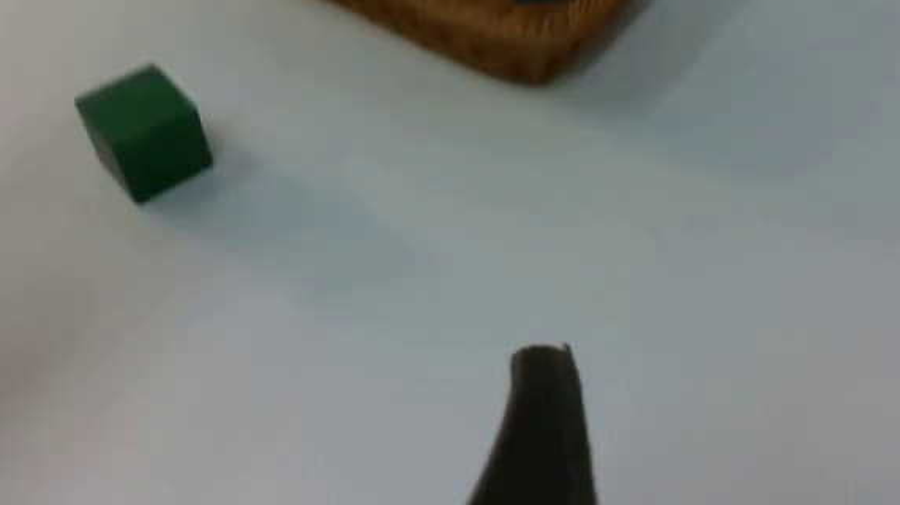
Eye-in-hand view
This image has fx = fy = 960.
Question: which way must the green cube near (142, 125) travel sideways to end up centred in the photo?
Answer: right

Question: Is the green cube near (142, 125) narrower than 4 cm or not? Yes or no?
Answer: no

